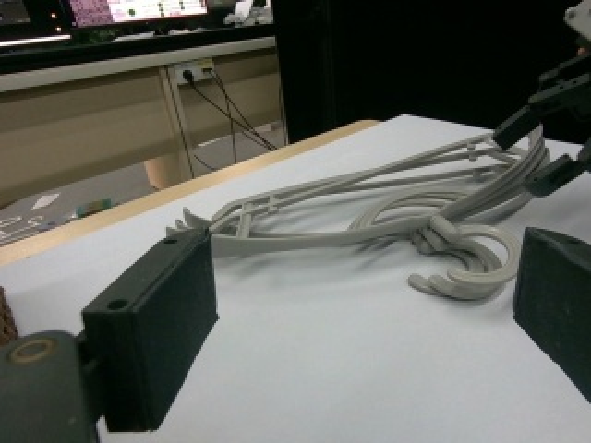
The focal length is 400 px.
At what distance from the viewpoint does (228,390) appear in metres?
0.24

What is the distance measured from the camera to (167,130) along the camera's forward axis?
170.2 cm

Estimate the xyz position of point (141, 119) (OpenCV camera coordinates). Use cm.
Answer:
(-60.1, -40.4, 163.2)

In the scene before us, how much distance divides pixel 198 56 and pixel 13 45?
0.72 m

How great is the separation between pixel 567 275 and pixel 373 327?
0.669 ft

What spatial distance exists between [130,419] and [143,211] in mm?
473

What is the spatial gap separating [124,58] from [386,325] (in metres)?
1.54

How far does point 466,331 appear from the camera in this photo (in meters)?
0.26

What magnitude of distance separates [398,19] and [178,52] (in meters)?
0.86

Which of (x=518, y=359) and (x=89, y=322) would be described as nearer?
(x=89, y=322)

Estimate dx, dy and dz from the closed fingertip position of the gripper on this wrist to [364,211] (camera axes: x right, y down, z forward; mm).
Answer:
(54, -18, 306)

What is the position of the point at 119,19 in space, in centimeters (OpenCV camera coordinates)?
(-76.6, -88.6, 181.7)

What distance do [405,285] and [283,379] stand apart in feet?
0.40

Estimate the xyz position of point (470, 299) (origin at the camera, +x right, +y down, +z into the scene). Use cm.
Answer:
(12.8, 5.7, 28.2)

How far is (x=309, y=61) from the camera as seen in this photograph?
148.6 cm

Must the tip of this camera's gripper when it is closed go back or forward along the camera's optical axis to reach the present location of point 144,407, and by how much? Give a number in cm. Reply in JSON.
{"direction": "back", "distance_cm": 4.0}

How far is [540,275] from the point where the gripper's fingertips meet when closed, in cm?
4.4

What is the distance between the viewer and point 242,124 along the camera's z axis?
6.171 ft

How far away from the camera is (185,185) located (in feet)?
1.91

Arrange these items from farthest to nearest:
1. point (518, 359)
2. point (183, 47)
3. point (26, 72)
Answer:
point (183, 47) → point (26, 72) → point (518, 359)

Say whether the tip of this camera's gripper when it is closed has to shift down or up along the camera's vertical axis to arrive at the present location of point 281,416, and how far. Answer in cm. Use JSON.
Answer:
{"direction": "down", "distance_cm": 10.1}

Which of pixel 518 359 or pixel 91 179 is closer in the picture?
pixel 518 359

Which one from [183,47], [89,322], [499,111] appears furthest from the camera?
[183,47]

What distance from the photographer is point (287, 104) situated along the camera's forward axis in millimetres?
1541

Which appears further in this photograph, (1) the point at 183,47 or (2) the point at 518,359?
(1) the point at 183,47

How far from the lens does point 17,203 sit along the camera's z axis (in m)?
2.26

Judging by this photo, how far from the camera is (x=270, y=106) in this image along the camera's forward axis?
1.93 m
